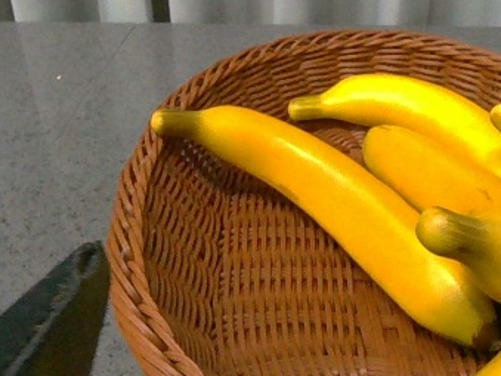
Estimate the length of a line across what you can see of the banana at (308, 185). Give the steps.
Physical span ≈ 17.6 cm
Edge pixels: (205, 110), (495, 321)
Span in pixels = sqrt((495 - 205)^2 + (321 - 110)^2) = 359 px
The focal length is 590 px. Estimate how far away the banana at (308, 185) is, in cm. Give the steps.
Depth = focal length * physical span / span in pixels = 590 * 17.6 / 359 = 28.9 cm
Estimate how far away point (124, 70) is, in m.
0.535
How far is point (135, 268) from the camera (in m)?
0.223
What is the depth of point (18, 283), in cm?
30.7
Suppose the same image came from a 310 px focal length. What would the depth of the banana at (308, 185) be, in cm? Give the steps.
Depth = focal length * physical span / span in pixels = 310 * 17.6 / 359 = 15.2 cm
